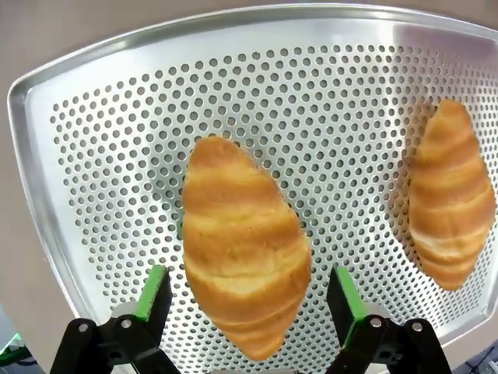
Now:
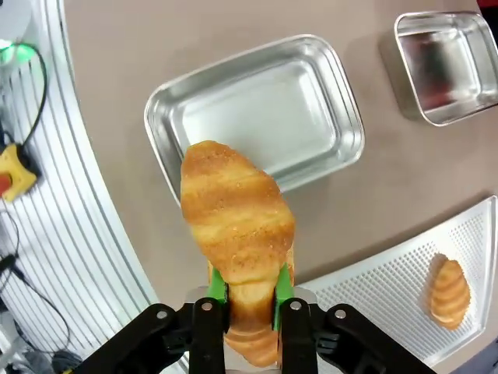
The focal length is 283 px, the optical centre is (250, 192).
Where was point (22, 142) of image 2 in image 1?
out of view
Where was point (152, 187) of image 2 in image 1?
out of view
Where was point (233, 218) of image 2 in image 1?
moved
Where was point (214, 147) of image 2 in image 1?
moved
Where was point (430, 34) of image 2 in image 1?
out of view
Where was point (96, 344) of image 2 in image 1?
out of view
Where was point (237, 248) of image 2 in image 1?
moved
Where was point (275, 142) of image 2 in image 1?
out of view
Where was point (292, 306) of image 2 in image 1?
on the gripper
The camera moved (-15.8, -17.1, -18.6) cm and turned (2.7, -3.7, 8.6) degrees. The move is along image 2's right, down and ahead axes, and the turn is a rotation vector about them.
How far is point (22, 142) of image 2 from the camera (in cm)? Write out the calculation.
Match in image 1: out of view, so can't triangulate
Depth by eye ≈ 40.6 cm
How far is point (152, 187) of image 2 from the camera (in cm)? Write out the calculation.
Match in image 1: out of view, so can't triangulate
Depth by eye ≈ 30.2 cm
